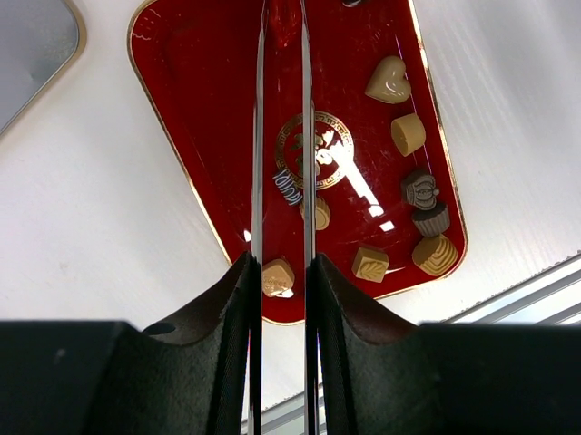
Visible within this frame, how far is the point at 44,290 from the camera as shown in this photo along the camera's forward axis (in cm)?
29.8

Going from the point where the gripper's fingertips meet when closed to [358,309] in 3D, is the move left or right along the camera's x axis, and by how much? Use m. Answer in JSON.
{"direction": "right", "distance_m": 0.020}

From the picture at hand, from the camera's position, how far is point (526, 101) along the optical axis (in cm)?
23.6

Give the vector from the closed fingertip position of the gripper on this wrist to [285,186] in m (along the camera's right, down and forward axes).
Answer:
(-0.001, -0.042, 0.102)

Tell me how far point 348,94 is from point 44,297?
11.66 inches

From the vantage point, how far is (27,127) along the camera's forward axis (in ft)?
0.820

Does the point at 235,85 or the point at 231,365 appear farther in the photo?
the point at 235,85

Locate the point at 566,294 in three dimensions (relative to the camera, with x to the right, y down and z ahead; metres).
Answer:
(0.222, 0.060, 0.285)

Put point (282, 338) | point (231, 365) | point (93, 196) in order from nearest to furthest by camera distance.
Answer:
point (231, 365), point (93, 196), point (282, 338)

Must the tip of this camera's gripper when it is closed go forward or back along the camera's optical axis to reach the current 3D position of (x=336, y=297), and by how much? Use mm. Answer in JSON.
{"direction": "back", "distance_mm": 54}

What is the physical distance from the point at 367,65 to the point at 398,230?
4.68 inches

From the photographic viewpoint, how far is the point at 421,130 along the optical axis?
0.226m

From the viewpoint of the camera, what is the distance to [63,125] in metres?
0.249

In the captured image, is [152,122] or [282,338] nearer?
[152,122]

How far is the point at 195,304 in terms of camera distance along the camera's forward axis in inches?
3.63

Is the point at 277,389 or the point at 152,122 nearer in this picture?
the point at 152,122

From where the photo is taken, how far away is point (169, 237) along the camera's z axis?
0.277 m

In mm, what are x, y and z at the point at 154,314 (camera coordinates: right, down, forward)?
(-117, 82, 303)

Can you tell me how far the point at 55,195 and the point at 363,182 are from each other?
231mm

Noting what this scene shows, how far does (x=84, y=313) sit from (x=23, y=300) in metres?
0.053

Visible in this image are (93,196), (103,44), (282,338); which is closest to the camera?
(103,44)

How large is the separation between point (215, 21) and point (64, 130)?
0.132 m

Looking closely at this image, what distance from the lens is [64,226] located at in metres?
0.276

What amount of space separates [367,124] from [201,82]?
114mm

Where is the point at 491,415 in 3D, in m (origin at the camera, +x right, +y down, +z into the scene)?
(0.016, 0.016, 0.029)

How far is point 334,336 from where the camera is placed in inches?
3.03

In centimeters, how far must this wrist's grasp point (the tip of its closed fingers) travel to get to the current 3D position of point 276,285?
13.0
